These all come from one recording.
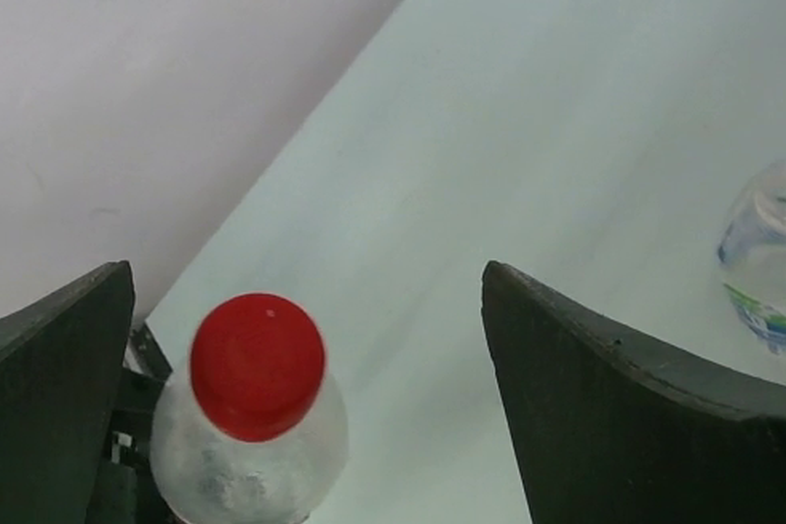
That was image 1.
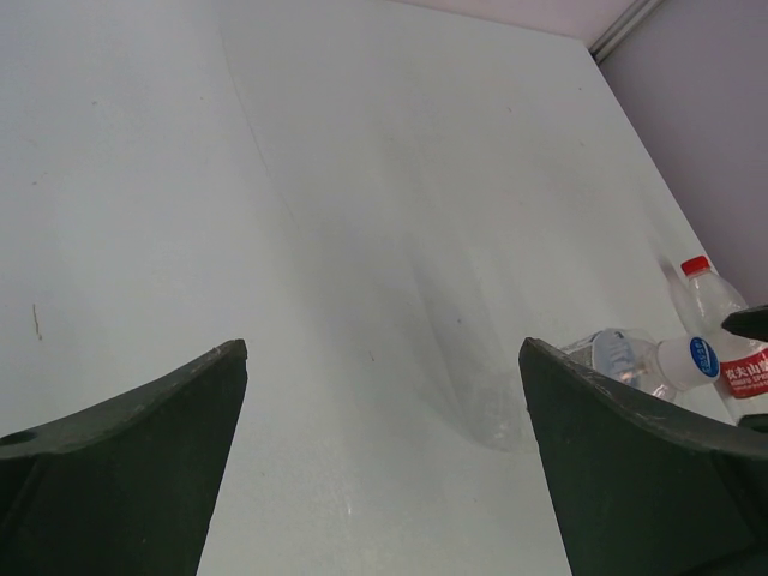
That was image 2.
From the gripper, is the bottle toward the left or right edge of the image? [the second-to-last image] right
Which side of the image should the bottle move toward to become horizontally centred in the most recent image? left
